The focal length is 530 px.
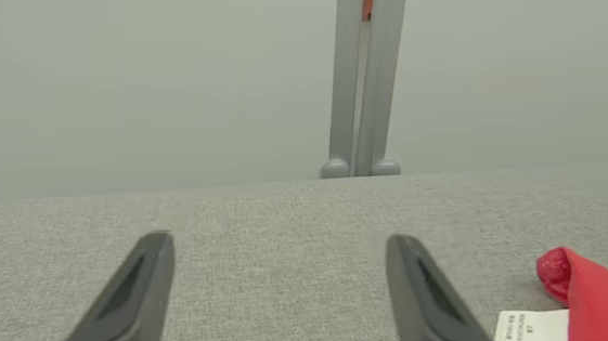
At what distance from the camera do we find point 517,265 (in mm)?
305

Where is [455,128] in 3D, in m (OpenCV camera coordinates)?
(0.201, -0.056, 0.739)

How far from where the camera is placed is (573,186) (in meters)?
0.407

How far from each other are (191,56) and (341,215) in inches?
14.57

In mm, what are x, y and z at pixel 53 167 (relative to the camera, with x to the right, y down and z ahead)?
(-326, -6, 671)

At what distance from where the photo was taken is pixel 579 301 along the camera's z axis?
0.246 m

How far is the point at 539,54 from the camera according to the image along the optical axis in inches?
27.90

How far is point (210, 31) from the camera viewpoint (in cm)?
63.6

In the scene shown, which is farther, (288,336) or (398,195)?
(398,195)

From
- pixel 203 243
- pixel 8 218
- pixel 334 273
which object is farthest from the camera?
pixel 8 218

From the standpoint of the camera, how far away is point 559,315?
26.0 centimetres

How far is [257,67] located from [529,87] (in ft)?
1.165

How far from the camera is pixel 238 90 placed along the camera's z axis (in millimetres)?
673

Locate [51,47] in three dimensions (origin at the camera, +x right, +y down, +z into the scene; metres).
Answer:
(-0.293, -0.144, 0.609)

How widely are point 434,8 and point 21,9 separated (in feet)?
1.554

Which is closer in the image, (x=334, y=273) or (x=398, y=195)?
(x=334, y=273)

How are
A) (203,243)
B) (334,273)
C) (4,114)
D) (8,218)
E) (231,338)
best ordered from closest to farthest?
(231,338) → (334,273) → (203,243) → (8,218) → (4,114)

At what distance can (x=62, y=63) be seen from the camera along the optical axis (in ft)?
2.031

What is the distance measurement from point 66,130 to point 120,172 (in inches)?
3.38

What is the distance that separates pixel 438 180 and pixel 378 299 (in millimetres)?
169

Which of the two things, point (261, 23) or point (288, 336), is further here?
point (261, 23)

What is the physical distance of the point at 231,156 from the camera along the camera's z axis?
0.711m

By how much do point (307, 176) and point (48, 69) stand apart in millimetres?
357
